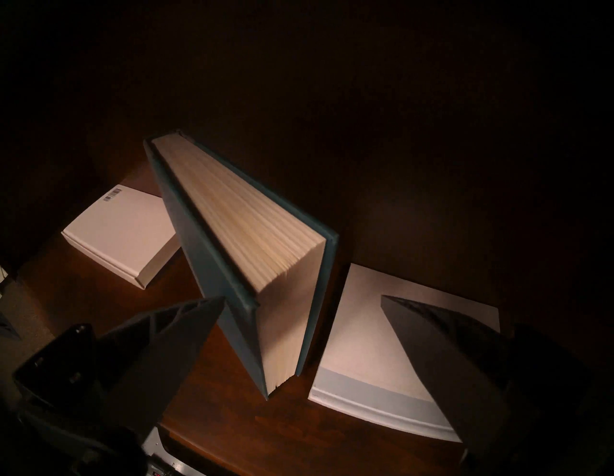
How far does the surface at (433, 242) lie from the point of view of this shot?
1. 43 millimetres 2. 278 millimetres 3. 80 millimetres 4. 150 millimetres
=> 2
Camera-to-surface at (200, 87) range?
1. 129 millimetres 2. 241 millimetres 3. 69 millimetres
=> 2
distance from camera to the surface at (435, 272)?
1. 216 millimetres 2. 313 millimetres
=> 2
What distance separates the surface at (464, 205) from the camera?
1. 119 millimetres 2. 229 millimetres 3. 444 millimetres
=> 2
Would you say the surface at (140, 204) or the surface at (327, 87) is farther from the camera?
1. the surface at (327, 87) 2. the surface at (140, 204)
=> 2
Distance between the surface at (200, 87) and the surface at (327, 87) please
1. 560 millimetres 2. 230 millimetres 3. 148 millimetres 4. 359 millimetres
=> 3
how far is the surface at (464, 205) from the surface at (392, 150) in real life
1. 97 millimetres 2. 646 millimetres 3. 183 millimetres 4. 344 millimetres
=> 1
